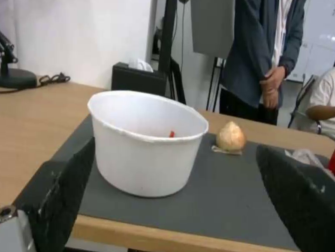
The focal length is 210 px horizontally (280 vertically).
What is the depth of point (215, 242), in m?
0.31
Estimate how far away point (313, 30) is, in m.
2.67
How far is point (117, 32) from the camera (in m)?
0.84
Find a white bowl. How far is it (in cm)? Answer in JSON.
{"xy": [148, 142], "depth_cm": 30.4}
